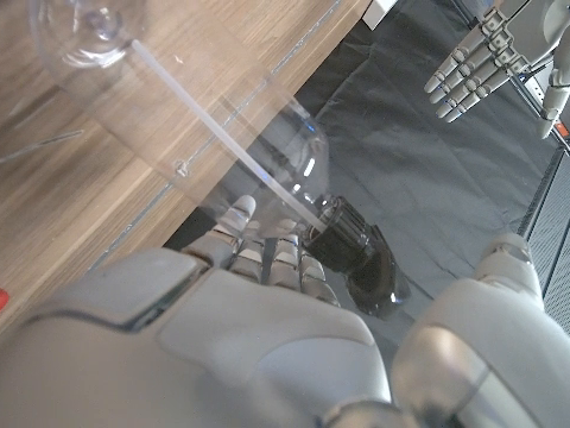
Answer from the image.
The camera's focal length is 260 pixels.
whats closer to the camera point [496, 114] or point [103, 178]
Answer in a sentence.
Looking at point [496, 114] and point [103, 178], the camera sits closer to point [103, 178].
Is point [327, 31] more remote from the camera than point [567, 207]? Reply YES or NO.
NO
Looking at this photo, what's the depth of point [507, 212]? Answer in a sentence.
Relative to the camera, point [507, 212] sits at a depth of 0.797 m.
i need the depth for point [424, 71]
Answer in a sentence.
The distance between the lens and point [424, 71] is 0.762 m.
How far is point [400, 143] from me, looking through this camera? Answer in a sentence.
Point [400, 143] lies at roughly 0.727 m from the camera.
